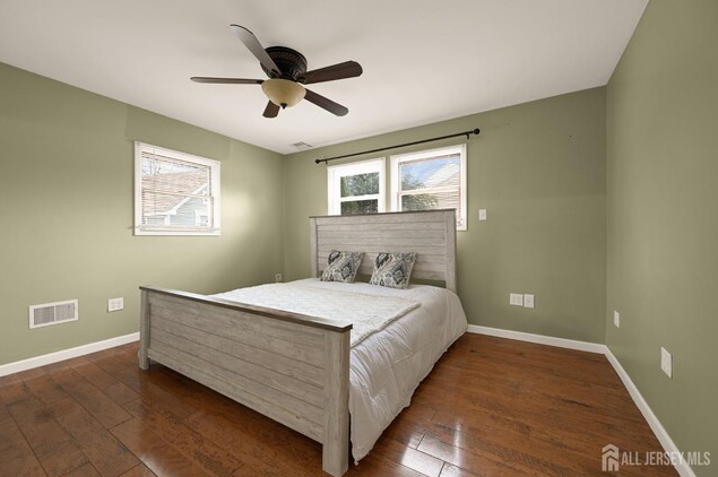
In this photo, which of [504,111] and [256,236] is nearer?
[504,111]

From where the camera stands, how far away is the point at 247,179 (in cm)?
419

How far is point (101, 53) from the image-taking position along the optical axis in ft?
7.12

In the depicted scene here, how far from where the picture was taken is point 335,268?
3.64 m

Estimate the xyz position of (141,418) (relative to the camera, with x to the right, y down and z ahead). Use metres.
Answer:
(-1.30, 1.08, 1.73)

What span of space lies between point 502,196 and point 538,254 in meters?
0.70

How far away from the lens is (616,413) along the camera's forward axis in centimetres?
177

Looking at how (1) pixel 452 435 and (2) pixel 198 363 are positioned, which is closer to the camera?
(1) pixel 452 435

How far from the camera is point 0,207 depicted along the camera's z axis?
228cm

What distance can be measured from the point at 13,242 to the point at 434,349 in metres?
3.53

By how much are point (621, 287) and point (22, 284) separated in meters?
4.81

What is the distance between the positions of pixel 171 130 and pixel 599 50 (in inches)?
163

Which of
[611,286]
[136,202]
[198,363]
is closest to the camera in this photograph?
[198,363]

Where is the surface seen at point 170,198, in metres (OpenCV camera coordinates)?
(-2.19, -0.47, 3.35)

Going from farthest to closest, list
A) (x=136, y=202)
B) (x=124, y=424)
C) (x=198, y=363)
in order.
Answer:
(x=136, y=202) > (x=198, y=363) > (x=124, y=424)

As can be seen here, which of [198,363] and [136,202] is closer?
[198,363]

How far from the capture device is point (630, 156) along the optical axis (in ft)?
6.79

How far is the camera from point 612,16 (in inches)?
71.6

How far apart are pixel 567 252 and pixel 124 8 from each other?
153 inches

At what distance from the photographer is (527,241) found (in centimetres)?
297

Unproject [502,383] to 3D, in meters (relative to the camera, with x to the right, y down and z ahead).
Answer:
(1.07, 1.08, 2.15)

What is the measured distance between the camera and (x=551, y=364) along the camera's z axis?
8.03 feet

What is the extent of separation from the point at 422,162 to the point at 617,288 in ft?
7.51
